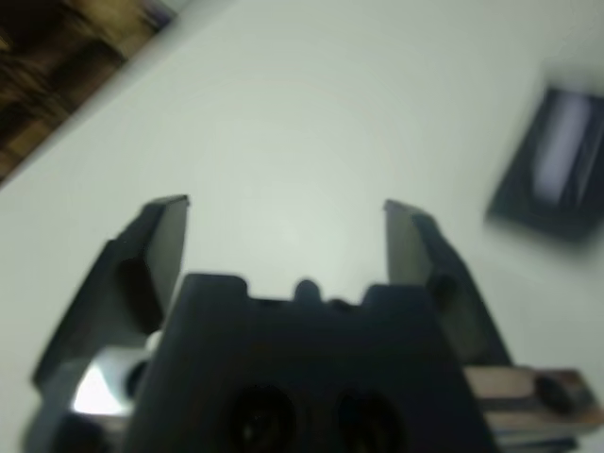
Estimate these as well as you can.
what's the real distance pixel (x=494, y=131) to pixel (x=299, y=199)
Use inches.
6.5 inches.
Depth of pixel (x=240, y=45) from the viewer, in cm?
43.6 centimetres.
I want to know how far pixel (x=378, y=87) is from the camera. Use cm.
28.9 centimetres.
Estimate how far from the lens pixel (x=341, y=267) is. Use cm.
20.3 centimetres.
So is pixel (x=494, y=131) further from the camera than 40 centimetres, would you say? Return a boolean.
False
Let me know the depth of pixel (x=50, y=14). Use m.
1.609 metres.
